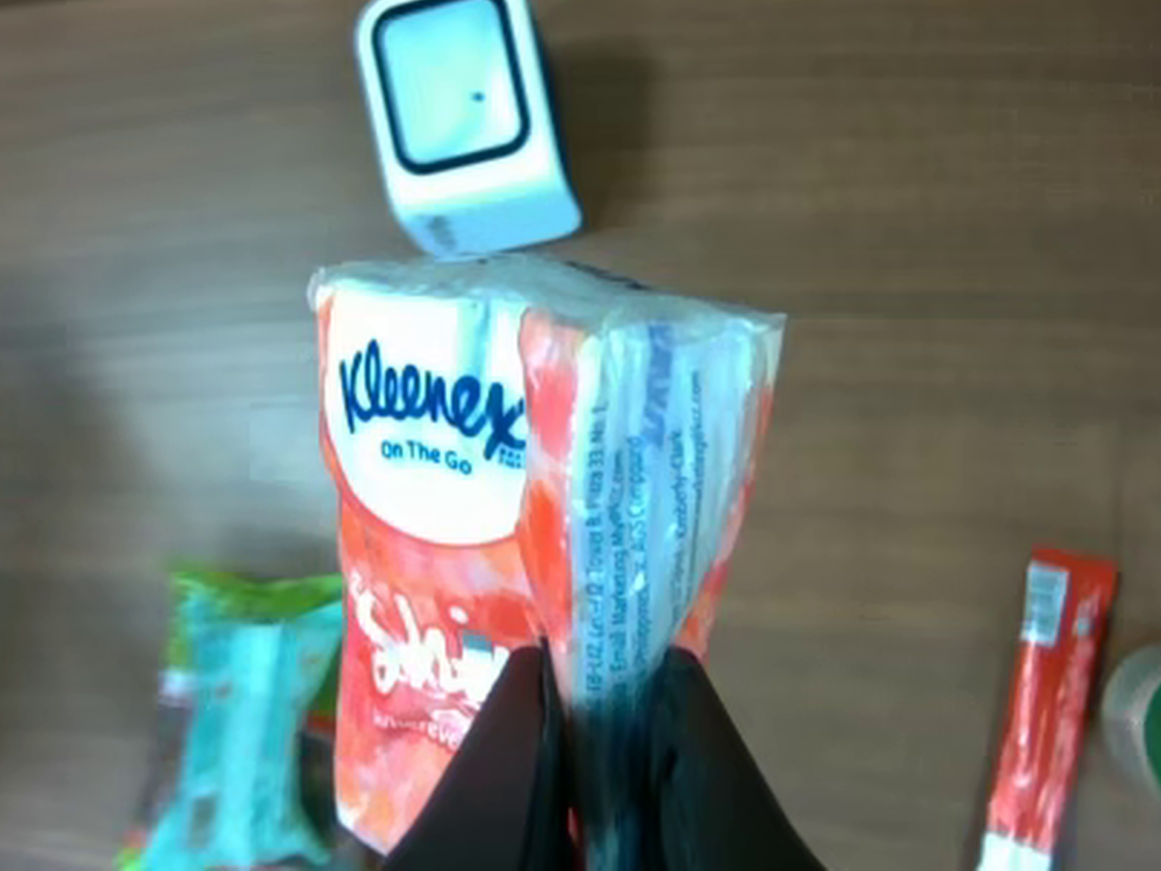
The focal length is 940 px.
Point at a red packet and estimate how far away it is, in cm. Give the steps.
Location: (1067, 579)
Opposite edges: (1010, 709), (1081, 721)
Apparent size = sqrt((1081 - 1010)^2 + (721 - 709)^2) = 72 px
Actual size ≈ 2.9 cm
Distance = focal length * actual size / apparent size = 940 * 2.9 / 72 = 37.9 cm
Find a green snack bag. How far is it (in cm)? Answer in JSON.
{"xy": [257, 630], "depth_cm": 45.0}
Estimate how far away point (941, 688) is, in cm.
41.7
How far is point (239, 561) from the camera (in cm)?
50.5
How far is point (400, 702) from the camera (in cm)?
11.1
